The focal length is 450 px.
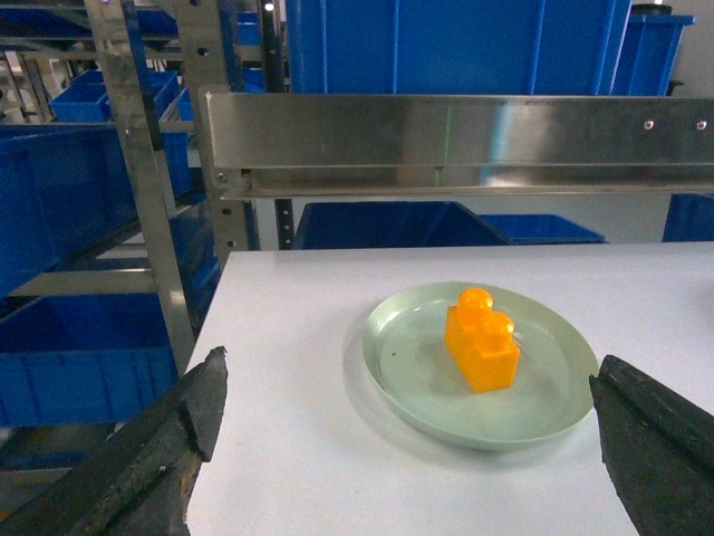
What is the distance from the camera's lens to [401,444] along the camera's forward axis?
0.30m

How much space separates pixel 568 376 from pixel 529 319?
2.74 inches

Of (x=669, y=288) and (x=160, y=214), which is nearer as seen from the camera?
(x=669, y=288)

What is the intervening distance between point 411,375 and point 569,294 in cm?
21.6

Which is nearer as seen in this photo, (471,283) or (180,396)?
(180,396)

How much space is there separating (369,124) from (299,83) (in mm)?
79

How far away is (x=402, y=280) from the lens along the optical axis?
1.561 feet

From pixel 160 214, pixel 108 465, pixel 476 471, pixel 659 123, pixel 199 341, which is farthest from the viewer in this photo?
pixel 160 214

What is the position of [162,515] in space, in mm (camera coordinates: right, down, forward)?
(-36, 41, 78)

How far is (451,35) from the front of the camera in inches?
16.34

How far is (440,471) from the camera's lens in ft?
0.93

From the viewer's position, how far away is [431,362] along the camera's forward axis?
0.36 metres

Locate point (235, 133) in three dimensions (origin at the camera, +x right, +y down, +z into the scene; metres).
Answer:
(-0.125, -0.139, 0.429)

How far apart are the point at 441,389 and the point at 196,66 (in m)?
0.44

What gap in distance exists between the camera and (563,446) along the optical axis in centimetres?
29.8

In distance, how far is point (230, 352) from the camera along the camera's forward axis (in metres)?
0.37

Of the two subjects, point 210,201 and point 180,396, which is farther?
point 210,201

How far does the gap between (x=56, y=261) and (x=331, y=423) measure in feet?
1.73

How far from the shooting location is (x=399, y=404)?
0.32 m

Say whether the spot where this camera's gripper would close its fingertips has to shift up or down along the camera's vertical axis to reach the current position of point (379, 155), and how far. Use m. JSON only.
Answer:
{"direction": "up", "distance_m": 0.145}

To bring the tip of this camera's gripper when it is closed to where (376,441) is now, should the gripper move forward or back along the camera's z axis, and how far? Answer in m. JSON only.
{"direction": "forward", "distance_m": 0.200}

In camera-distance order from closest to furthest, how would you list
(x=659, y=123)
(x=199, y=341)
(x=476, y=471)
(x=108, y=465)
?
1. (x=108, y=465)
2. (x=476, y=471)
3. (x=199, y=341)
4. (x=659, y=123)

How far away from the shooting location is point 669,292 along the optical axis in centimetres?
47.2

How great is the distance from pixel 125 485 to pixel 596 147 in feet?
1.68

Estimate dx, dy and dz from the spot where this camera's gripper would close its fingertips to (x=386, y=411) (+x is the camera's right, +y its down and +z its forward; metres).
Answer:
(0.005, 0.072, 0.221)

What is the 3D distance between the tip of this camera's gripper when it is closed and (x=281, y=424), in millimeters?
235

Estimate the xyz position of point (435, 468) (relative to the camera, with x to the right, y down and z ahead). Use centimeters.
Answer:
(4.3, 11.9, 28.3)
